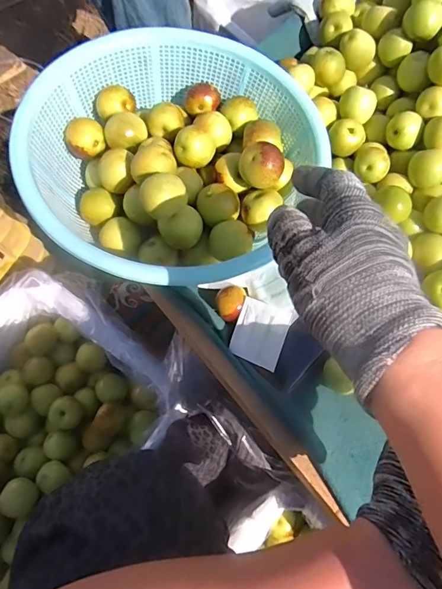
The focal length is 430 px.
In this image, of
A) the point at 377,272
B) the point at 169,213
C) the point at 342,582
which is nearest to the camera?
the point at 377,272

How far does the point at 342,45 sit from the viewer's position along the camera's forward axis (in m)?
0.476

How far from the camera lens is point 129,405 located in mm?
599

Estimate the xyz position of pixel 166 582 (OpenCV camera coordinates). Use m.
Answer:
(-0.028, 0.147, 0.222)

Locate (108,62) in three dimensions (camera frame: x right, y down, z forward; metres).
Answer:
(-0.109, -0.226, 0.423)

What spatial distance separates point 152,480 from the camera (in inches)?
11.38

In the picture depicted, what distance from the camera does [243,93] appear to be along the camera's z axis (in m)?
0.453

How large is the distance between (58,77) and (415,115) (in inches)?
13.79

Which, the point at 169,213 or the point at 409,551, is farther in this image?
the point at 169,213

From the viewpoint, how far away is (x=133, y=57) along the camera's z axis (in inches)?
17.00

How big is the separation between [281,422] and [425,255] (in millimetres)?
212

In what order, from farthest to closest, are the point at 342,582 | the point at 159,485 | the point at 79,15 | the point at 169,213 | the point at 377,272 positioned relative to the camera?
the point at 79,15, the point at 169,213, the point at 159,485, the point at 342,582, the point at 377,272

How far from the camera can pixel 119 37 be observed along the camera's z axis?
0.415m

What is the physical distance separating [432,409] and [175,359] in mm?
349

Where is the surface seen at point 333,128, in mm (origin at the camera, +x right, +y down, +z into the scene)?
(115, -169, 444)

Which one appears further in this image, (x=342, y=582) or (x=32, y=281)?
(x=32, y=281)

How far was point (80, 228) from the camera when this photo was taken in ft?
1.379

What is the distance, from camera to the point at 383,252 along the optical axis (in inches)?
7.66

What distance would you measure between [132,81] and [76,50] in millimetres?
64

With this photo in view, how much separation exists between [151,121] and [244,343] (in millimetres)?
233

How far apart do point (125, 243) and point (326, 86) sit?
0.288 m

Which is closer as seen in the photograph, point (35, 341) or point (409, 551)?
point (409, 551)

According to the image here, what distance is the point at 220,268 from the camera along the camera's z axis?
0.333 m
